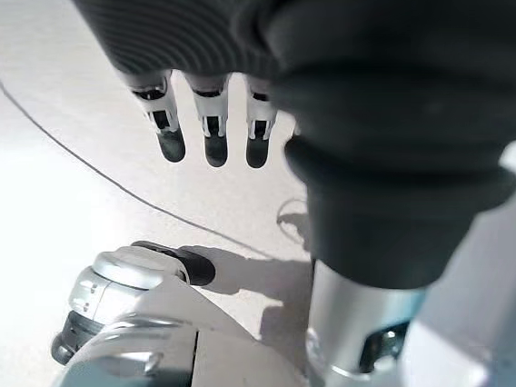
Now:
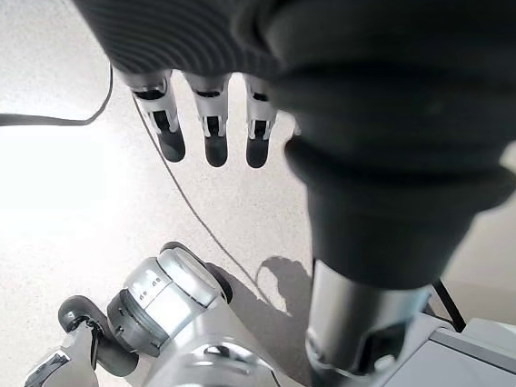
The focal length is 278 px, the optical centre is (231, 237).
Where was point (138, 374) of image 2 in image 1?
hidden
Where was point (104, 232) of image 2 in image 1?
[62, 259]
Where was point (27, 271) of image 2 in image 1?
[4, 326]
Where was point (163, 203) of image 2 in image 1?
[107, 207]
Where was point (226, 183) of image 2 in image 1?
[164, 163]
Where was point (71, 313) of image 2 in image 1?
[64, 347]
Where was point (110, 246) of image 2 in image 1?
[74, 270]
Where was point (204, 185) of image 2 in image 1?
[142, 173]
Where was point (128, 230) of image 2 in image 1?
[85, 247]
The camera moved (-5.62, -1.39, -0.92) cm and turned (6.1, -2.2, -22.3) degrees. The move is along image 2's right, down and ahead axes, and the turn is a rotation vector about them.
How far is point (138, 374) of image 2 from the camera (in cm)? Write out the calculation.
In image 1: hidden, so can't triangulate
Estimated depth ≈ 59.9 cm
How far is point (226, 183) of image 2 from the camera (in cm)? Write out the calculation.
In image 1: (164, 163)
Lens distortion: small
With the camera's turn undone = (164, 163) rotated by (-6.1, 2.2, 22.3) degrees = (203, 177)
Parallax in x = 203 - 226 = -23 px
Pixels from centre = 203 - 231 = -28 px
Depth = (focal length × move right - pixels from centre × move ahead) / parallax = (278 × (-5.62) - (-28) × (-0.92)) / (-23) = (-1562.36 - 25.76) / (-23) = -1588.12 / (-23) = 69.0 cm
